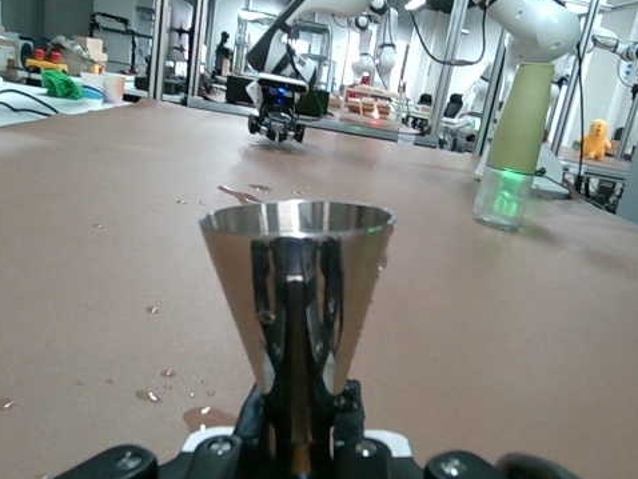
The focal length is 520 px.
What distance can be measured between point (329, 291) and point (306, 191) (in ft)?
2.14

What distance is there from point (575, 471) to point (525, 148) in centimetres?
55.3

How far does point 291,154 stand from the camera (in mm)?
1107

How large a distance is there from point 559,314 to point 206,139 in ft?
2.83

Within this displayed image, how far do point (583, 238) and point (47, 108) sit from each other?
3.872ft

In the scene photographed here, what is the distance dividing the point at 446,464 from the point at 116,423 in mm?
167

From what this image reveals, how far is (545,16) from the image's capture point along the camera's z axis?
102.3 cm

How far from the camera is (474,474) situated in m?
0.11

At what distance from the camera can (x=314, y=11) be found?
119.7 cm

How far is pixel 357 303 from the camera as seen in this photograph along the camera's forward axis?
0.12 metres

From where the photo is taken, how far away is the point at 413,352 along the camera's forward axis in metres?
0.33

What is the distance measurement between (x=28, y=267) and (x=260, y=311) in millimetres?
310

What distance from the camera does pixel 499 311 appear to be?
0.43 m

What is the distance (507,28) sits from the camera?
3.590 ft

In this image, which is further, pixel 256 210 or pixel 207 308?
pixel 207 308

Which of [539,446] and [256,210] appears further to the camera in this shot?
[539,446]

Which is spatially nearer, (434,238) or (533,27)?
(434,238)

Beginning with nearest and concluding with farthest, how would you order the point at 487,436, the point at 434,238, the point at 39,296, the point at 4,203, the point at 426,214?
the point at 487,436 < the point at 39,296 < the point at 4,203 < the point at 434,238 < the point at 426,214

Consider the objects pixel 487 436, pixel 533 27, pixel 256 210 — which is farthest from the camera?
pixel 533 27

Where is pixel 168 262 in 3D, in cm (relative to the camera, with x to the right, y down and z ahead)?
(-11.9, 1.8, 41.5)

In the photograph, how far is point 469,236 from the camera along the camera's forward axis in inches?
25.97

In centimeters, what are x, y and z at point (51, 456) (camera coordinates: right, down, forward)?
(-10.3, 8.4, 20.4)

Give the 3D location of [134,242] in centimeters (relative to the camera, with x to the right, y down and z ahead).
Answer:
(-15.7, 0.2, 44.6)
